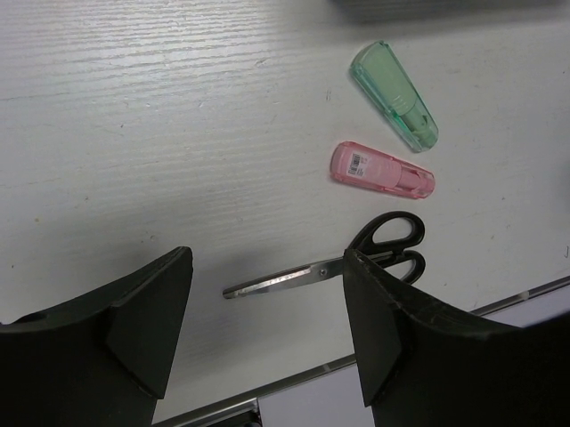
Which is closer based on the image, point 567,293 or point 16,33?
point 16,33

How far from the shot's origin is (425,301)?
0.09 m

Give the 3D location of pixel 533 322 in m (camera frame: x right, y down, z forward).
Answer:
(0.257, 0.106, 0.347)

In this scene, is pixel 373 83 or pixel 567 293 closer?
pixel 373 83

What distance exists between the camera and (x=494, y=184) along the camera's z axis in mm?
291

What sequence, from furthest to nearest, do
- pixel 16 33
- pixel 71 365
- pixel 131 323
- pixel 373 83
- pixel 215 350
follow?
pixel 215 350 > pixel 373 83 > pixel 16 33 > pixel 131 323 > pixel 71 365

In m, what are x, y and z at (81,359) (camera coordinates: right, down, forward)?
(-0.039, 0.029, 0.069)

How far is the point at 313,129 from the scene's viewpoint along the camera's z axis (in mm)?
228

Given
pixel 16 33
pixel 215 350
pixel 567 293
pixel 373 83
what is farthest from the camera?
pixel 567 293

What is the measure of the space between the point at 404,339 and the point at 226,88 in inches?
6.88

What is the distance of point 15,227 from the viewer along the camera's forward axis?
0.19 m

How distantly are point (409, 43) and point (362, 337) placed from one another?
0.21 metres

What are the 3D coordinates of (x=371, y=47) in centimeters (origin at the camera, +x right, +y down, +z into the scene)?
(5.9, -10.6, 21.8)

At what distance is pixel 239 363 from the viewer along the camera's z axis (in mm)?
252

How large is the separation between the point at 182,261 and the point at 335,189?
13.7cm

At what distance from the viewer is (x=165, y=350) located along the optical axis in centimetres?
11.8

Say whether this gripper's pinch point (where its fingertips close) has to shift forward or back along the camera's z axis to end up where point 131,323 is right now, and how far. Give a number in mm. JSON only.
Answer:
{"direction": "back", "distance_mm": 58}

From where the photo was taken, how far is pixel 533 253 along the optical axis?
0.33m

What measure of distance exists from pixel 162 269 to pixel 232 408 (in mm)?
192

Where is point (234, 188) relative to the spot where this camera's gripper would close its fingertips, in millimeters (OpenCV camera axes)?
(-22, -35, 71)

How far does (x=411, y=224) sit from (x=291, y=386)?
15.7cm

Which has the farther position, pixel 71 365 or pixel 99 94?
pixel 99 94

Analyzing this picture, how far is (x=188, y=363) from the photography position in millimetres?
239

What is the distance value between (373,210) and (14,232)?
22.5 centimetres

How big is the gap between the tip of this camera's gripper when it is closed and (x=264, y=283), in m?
0.10

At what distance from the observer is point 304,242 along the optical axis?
245mm

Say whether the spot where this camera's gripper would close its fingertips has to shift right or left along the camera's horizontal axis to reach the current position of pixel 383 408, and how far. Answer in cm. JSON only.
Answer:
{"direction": "right", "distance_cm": 3.3}
